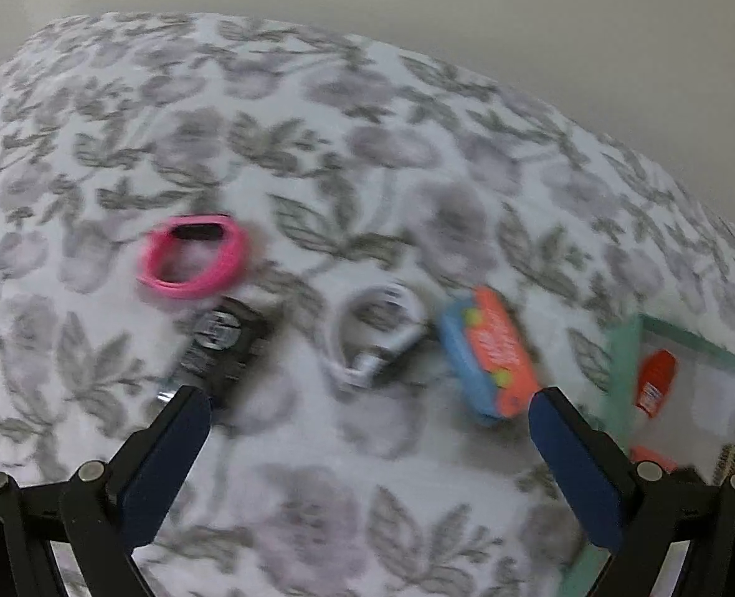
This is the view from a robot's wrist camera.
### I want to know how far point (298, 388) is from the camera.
around 19.8 cm

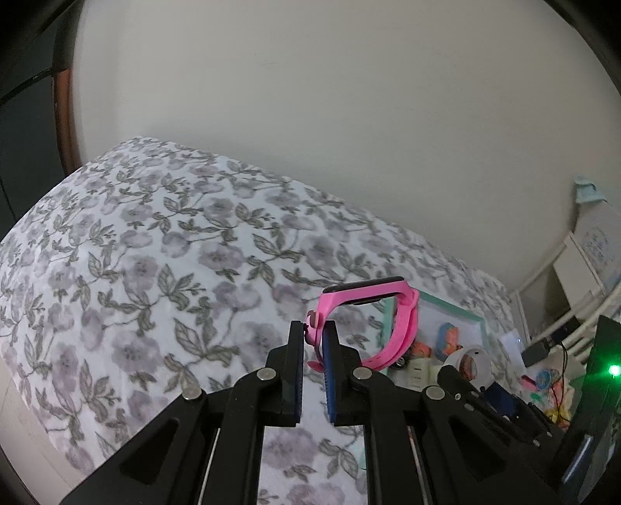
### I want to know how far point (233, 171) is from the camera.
around 51.9 cm

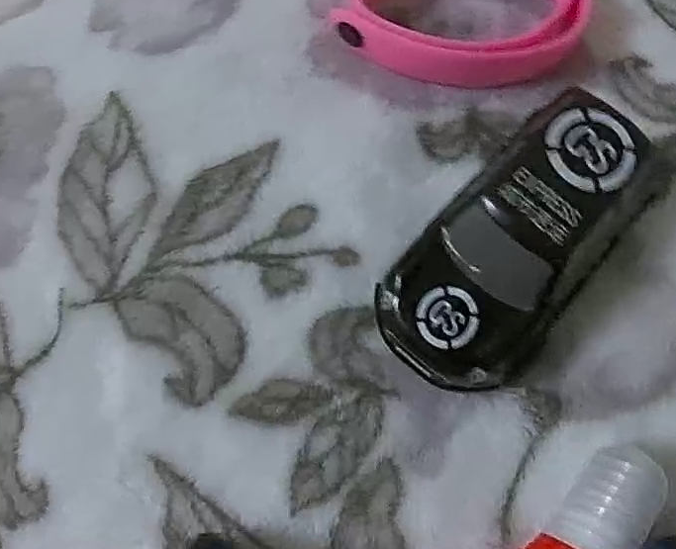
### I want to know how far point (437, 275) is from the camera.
around 11.5 cm

